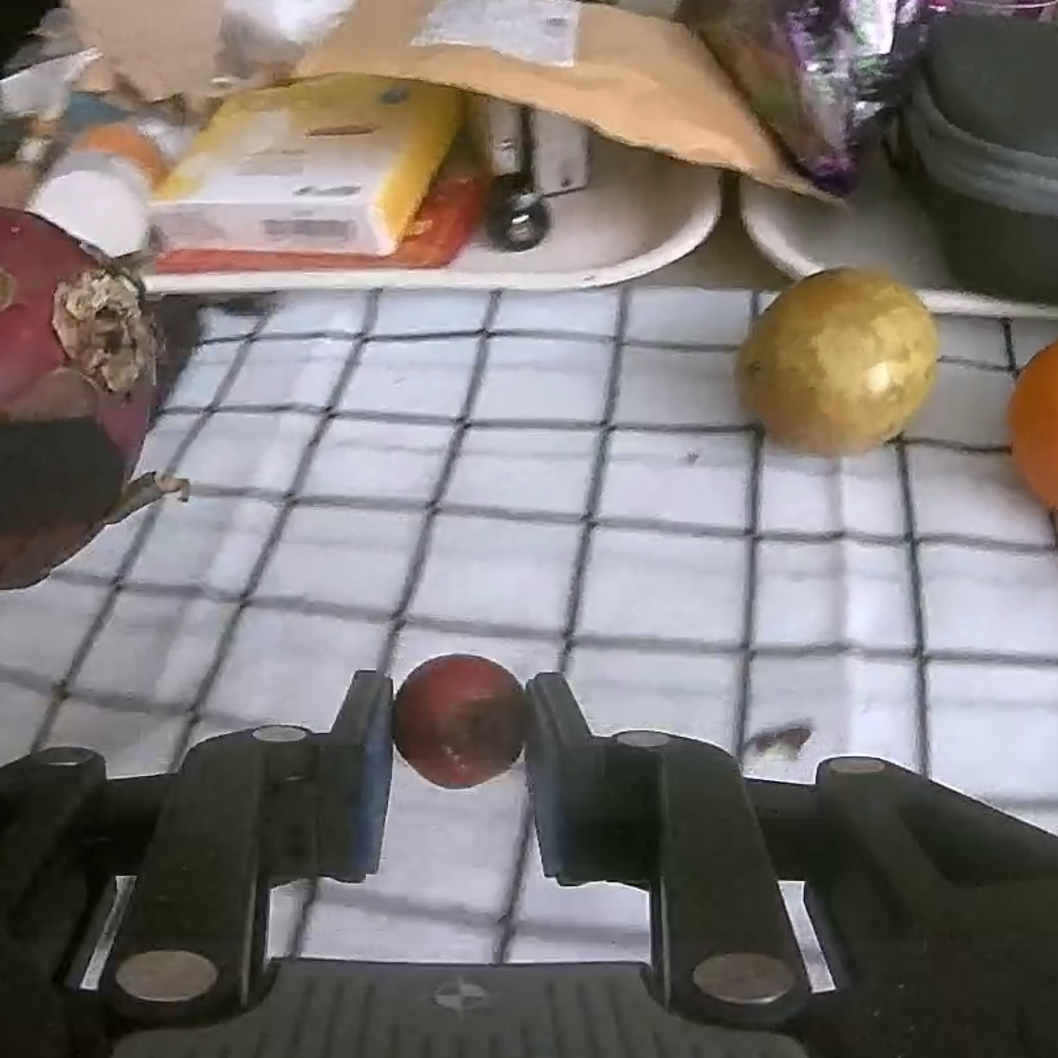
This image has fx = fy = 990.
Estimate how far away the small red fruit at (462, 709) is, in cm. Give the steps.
Actual size ≈ 1.8 cm
Edges: (462, 654), (462, 788)
Size in pixels = 788 - 654 = 134 px
Distance from the camera = focal length × actual size / size in pixels = 990 × 1.8 / 134 = 13.3 cm
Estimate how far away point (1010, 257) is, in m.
0.273
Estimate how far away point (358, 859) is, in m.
0.098
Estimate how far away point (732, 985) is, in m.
0.055
